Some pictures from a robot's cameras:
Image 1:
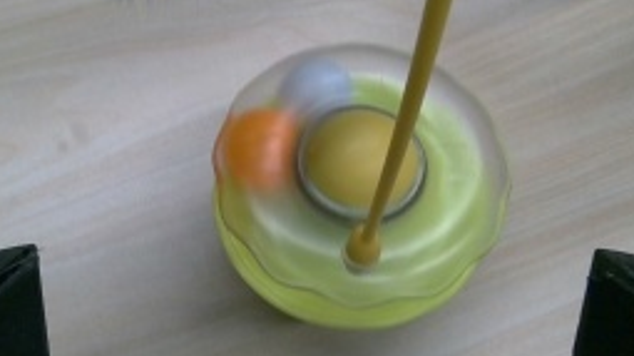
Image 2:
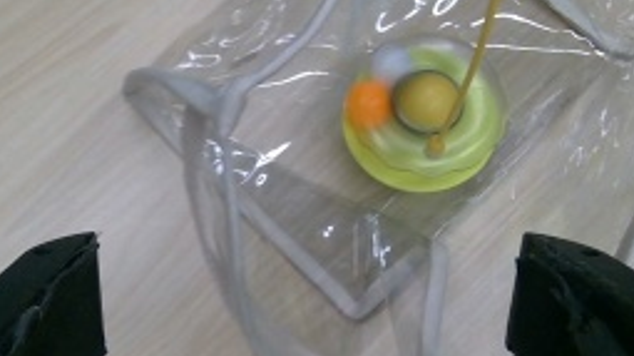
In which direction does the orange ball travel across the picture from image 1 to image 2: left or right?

right

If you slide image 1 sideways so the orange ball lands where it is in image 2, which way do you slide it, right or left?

right

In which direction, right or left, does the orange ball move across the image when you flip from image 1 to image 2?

right

